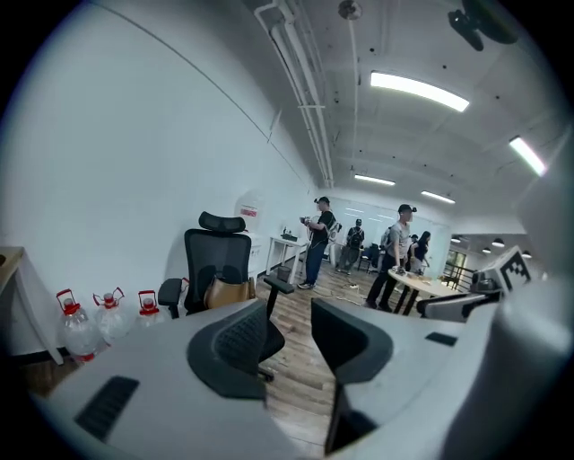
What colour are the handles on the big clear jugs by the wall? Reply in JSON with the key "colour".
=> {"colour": "red"}
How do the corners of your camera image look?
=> The corners are dark, with the wide-angle view fading to black around the edges.
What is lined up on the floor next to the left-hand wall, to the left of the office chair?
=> Large clear plastic jugs
Which is closer: the bag at (228, 292), the chair at (216, 260)?
=> That would be the bag.
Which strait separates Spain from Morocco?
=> The Strait of Gibraltar separates Spain from Morocco.
